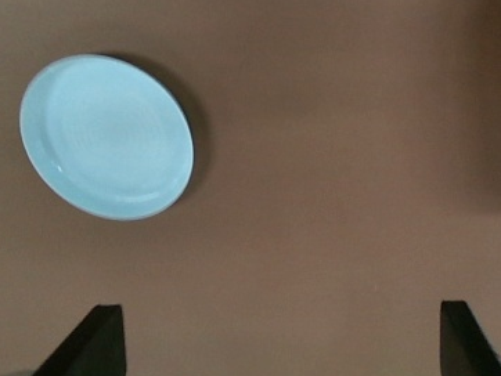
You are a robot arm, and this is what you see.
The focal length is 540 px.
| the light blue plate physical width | 188 millimeters |
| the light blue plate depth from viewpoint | 567 millimeters |
